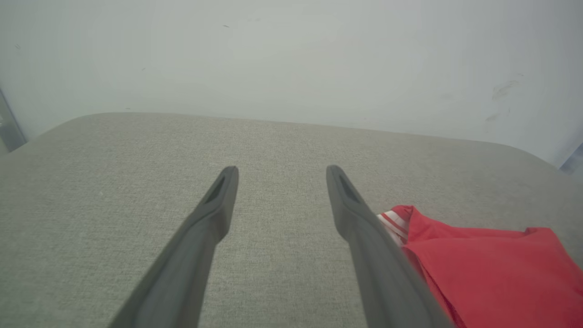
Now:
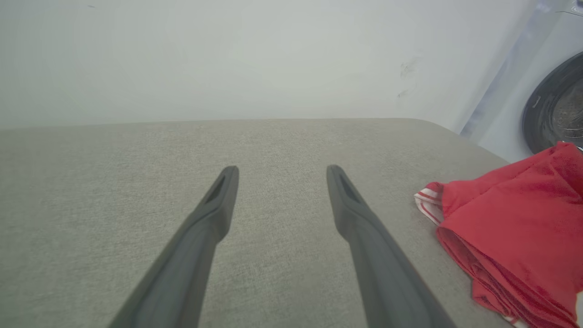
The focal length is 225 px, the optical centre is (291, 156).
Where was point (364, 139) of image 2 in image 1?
[450, 156]
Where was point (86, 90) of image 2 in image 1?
[211, 90]
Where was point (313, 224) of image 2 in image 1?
hidden
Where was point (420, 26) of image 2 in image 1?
[520, 48]
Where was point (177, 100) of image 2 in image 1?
[276, 104]
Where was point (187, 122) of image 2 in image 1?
[289, 123]
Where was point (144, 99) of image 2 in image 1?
[251, 101]
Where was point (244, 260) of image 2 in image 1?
hidden
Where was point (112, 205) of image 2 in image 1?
[249, 174]
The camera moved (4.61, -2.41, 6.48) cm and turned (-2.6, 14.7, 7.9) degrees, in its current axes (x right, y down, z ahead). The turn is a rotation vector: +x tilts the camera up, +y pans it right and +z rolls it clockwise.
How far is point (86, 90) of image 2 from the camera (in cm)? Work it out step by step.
In image 1: (211, 90)
Lens distortion: too large to triangulate
Depth ≈ 44.4 cm
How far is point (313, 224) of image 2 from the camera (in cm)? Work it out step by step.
In image 1: hidden, so can't triangulate
Depth ≈ 23.0 cm
